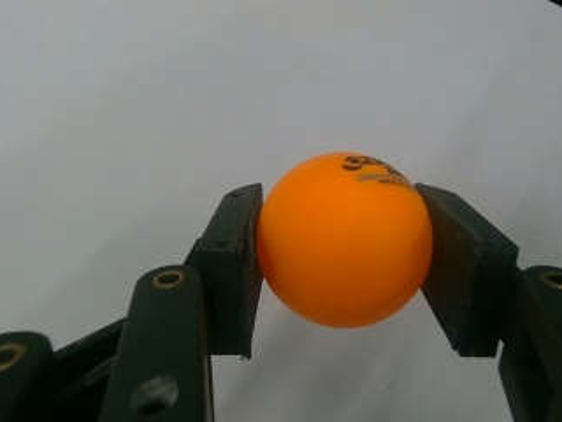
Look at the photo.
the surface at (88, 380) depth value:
7 cm
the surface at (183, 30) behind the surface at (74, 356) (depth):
14 cm
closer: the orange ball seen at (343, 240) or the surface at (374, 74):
the orange ball seen at (343, 240)
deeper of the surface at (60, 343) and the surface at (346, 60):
the surface at (346, 60)
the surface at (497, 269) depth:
7 cm
